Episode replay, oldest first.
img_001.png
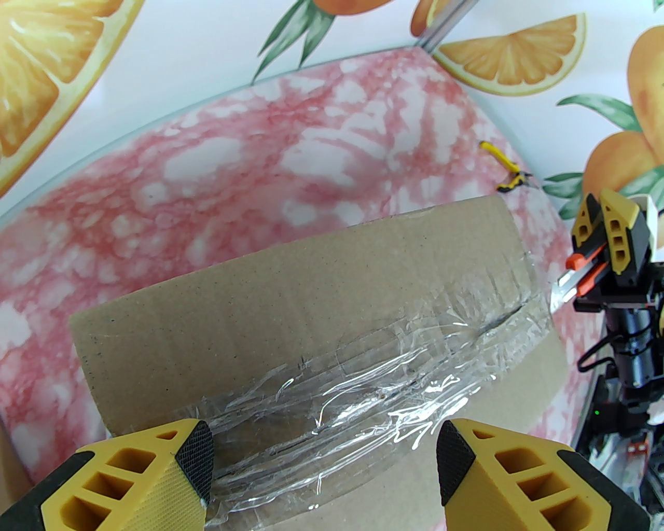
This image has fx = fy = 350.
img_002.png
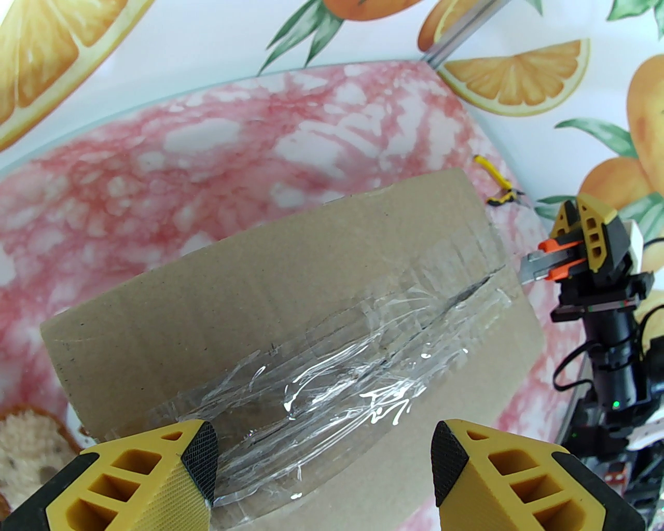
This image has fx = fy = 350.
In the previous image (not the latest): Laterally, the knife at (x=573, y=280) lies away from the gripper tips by 0.182 metres right.
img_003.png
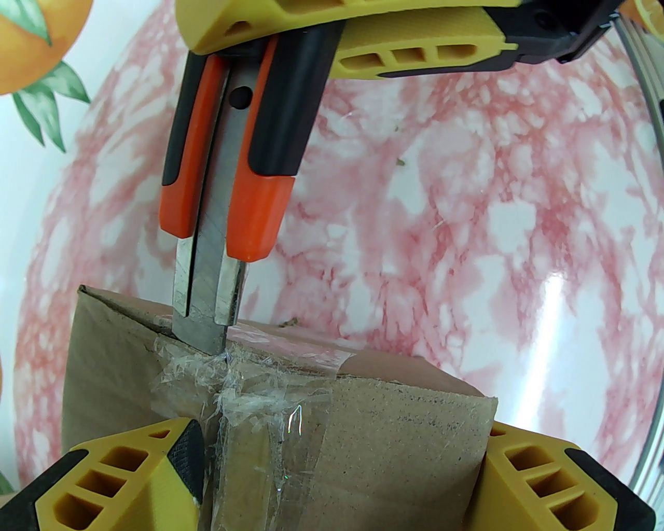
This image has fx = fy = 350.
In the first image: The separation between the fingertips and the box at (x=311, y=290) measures 0.052 metres.
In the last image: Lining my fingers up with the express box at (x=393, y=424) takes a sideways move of 0.020 metres right.
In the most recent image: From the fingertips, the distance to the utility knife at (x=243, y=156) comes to 0.073 metres.
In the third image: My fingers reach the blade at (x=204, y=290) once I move 0.025 metres left, 0.038 metres up and 0.015 metres forward.
